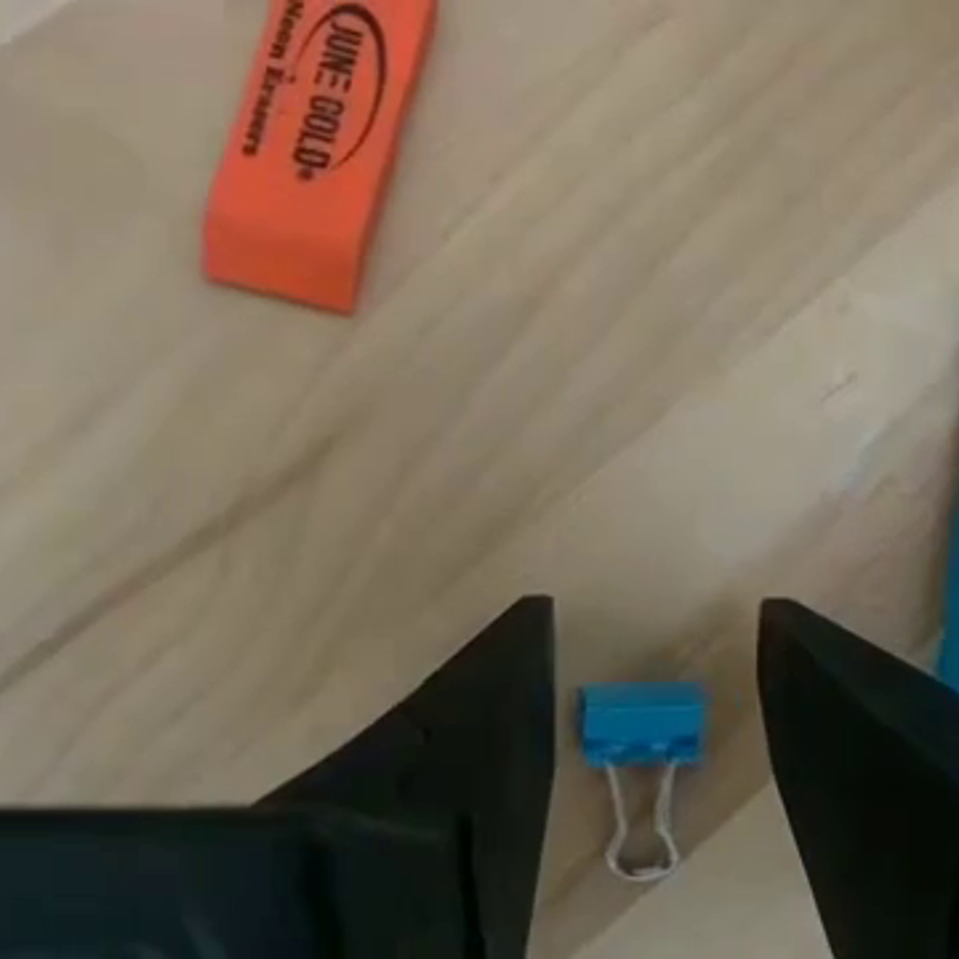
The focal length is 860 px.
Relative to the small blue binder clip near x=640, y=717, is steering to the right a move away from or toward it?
Toward.
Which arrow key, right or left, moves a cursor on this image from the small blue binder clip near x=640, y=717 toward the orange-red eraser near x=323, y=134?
Left.
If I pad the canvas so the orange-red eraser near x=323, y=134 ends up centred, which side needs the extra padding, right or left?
Left.
